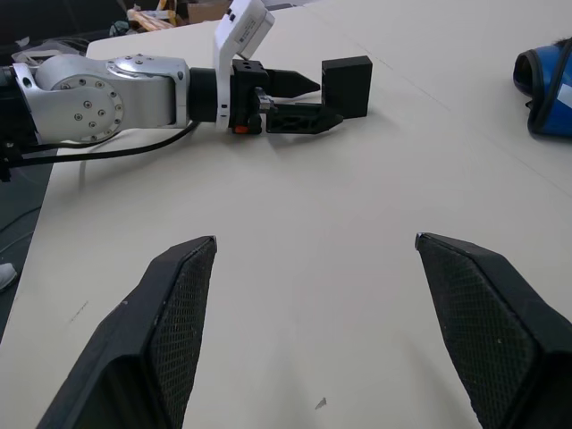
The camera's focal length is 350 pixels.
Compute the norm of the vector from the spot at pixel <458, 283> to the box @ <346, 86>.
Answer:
Around 29.8 cm.
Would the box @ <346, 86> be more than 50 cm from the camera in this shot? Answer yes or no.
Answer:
No.
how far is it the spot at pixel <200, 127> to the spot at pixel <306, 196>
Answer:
Around 15.3 cm.
